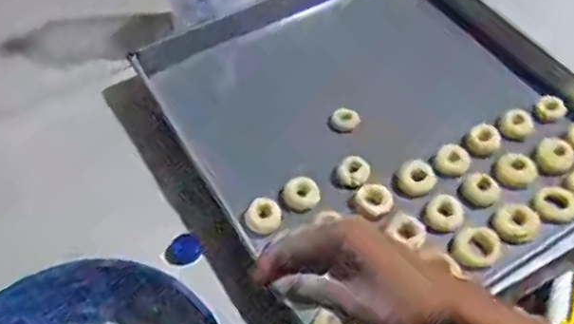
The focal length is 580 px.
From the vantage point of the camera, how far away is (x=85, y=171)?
2.635 ft

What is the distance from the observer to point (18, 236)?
75.2 centimetres

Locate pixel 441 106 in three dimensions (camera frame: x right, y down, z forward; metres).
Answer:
(0.193, -0.069, 0.725)

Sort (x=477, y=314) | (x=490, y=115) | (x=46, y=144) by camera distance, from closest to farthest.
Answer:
(x=477, y=314), (x=490, y=115), (x=46, y=144)

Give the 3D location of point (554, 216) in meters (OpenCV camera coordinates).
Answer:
(0.289, 0.058, 0.630)

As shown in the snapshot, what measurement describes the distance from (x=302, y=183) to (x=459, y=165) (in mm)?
182

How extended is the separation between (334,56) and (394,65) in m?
0.077

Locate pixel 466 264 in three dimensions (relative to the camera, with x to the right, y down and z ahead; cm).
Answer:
(18.6, 10.6, 60.3)

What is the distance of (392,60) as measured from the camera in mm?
728

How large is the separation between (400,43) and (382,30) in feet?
0.095

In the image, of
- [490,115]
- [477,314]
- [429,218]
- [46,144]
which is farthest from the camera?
[46,144]

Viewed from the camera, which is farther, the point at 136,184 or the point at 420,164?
the point at 136,184

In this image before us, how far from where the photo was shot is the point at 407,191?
25.95 inches

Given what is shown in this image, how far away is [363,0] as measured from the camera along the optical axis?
71.1 centimetres

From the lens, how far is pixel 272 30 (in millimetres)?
726

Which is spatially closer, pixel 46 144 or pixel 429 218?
pixel 429 218

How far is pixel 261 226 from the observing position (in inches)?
24.75

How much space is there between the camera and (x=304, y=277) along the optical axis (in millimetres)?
424

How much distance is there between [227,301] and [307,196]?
14.7 cm

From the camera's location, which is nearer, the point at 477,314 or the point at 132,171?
the point at 477,314

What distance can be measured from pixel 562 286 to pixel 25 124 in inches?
29.02

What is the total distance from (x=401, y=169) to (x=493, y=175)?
0.108m

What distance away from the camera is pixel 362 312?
0.409 metres
